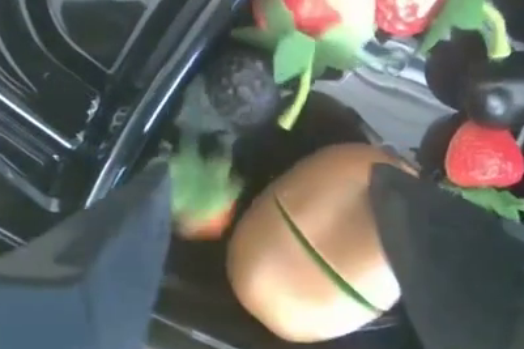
Drawing a vertical line through the bumpy dark berry at <238, 88>, how many of the smaller strawberry at <484, 158> and the bumpy dark berry at <238, 88> lie strictly to its right in the picture: one or none? One
If this photo were flipped top-to-bottom, would the bumpy dark berry at <238, 88> be to the left or right of the smaller strawberry at <484, 158>? Left
If y coordinates were measured upward from the bottom edge of the photo, which of the smaller strawberry at <484, 158> or the bumpy dark berry at <238, 88> would have the smaller y? The smaller strawberry
